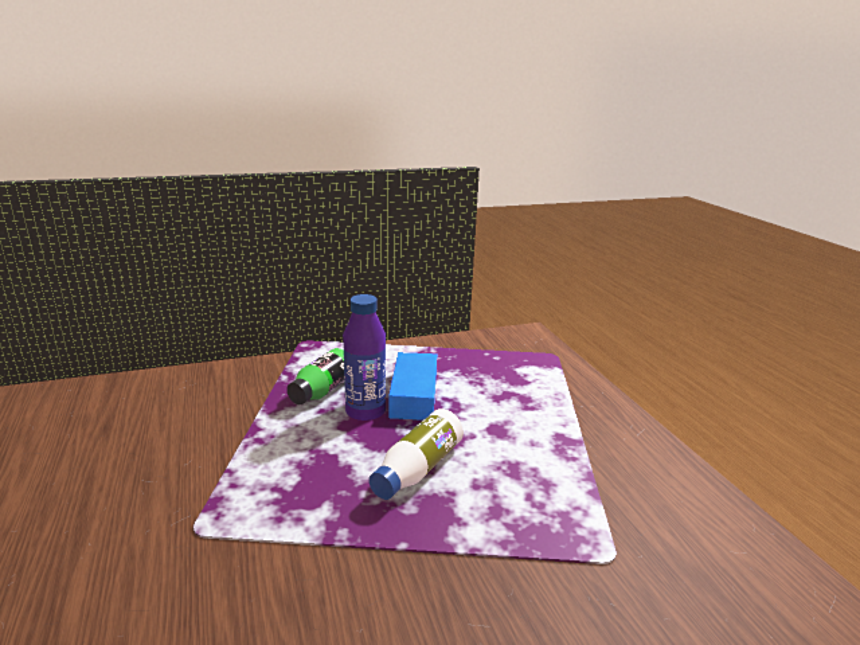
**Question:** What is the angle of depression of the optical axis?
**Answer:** 24 deg

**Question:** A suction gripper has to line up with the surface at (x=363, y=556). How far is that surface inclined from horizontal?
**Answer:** 0 deg

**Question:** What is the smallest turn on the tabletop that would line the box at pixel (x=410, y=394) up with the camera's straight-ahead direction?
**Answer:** 2 deg

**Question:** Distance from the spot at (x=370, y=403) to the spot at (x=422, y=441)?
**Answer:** 12 centimetres

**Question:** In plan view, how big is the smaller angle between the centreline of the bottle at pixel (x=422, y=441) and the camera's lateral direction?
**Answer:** 58 deg

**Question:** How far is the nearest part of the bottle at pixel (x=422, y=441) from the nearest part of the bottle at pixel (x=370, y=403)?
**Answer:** 7 centimetres

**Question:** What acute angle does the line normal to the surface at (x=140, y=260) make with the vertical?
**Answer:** 90 deg

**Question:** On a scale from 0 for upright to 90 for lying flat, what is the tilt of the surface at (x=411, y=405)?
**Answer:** 0 deg

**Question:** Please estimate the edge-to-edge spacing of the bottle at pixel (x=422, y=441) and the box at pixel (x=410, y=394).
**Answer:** 3 centimetres

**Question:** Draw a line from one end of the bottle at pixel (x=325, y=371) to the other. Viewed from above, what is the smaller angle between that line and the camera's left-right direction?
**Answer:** 62 deg

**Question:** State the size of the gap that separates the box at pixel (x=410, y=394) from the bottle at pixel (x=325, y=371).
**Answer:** 5 centimetres

